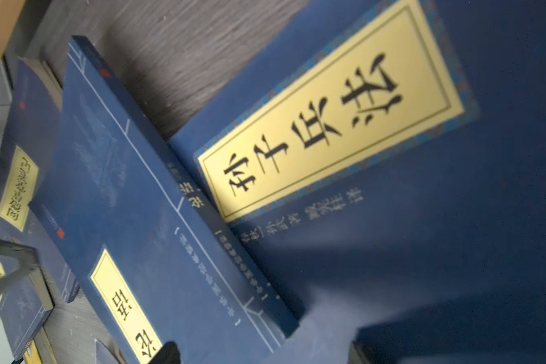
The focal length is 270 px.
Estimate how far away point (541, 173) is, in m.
0.058
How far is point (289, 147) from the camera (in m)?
0.092
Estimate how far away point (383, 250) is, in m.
0.081
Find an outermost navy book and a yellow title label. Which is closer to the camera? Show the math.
Outermost navy book: at (172, 281), depth ~ 13.9 cm
Yellow title label: at (377, 93), depth ~ 7.3 cm
Comparison: 7.3 < 13.9
Answer: yellow title label
